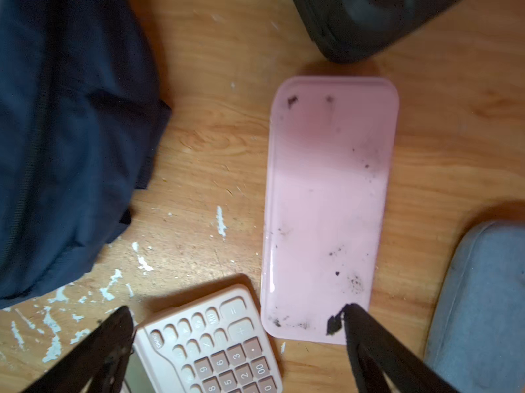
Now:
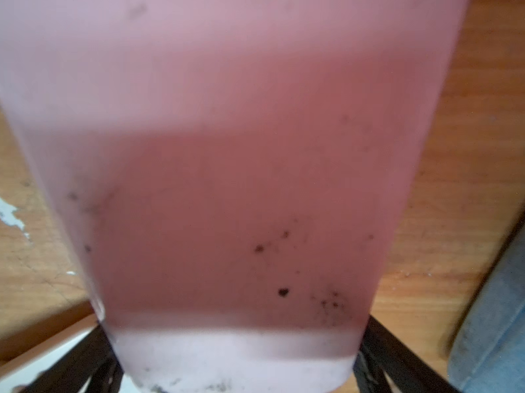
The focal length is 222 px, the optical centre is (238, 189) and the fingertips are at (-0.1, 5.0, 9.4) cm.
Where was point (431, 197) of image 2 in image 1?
[398, 254]
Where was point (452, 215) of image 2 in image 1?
[410, 265]
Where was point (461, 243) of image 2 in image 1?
[418, 282]
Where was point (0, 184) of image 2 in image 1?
[225, 217]
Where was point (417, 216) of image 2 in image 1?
[394, 262]
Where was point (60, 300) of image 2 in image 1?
[220, 275]
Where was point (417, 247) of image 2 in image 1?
[396, 280]
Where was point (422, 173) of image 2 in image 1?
[393, 242]
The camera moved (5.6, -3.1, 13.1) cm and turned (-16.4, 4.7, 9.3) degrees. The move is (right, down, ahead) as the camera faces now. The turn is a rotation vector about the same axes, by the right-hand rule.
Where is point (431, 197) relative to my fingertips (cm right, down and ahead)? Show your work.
Match in image 1: (398, 254)
Lens distortion: small
Without the rotation = (398, 254) rotated by (16.4, -4.7, -9.3) degrees = (371, 164)
Parallax in x = 371 - 431 = -60 px
Pixels from centre = 371 - 238 = 133 px
Depth = (focal length × move right - pixels from centre × move ahead) / parallax = (222 × 5.6 - 133 × 13.1) / (-60) = (1243.2 - 1742.3) / (-60) = -499.1 / (-60) = 8.3 cm
Right of the camera = (x - centre x) × depth / focal length = (431 - 238) × 8.3 / 222 = 7.2 cm
Down from the camera = (y - centre y) × depth / focal length = (197 - 189) × 8.3 / 222 = 0.3 cm
Offset = (right, down, depth) - fingertips = (7.2, 0.3, 8.3) - (-0.1, 5.0, 9.4) = (7.3, -4.7, -1.1) cm
Between the fingers? no
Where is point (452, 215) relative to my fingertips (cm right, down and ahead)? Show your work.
Match in image 1: (410, 265)
Lens distortion: small
Without the rotation = (410, 265) rotated by (16.4, -4.7, -9.3) degrees = (381, 172)
Parallax in x = 381 - 452 = -71 px
Pixels from centre = 381 - 238 = 143 px
Depth = (focal length × move right - pixels from centre × move ahead) / parallax = (222 × 5.6 - 143 × 13.1) / (-71) = (1243.2 - 1873.3) / (-71) = -630.1 / (-71) = 8.9 cm
Right of the camera = (x - centre x) × depth / focal length = (452 - 238) × 8.9 / 222 = 8.6 cm
Down from the camera = (y - centre y) × depth / focal length = (215 - 189) × 8.9 / 222 = 1.0 cm
Offset = (right, down, depth) - fingertips = (8.6, 1.0, 8.9) - (-0.1, 5.0, 9.4) = (8.7, -4.0, -0.5) cm
Between the fingers? no
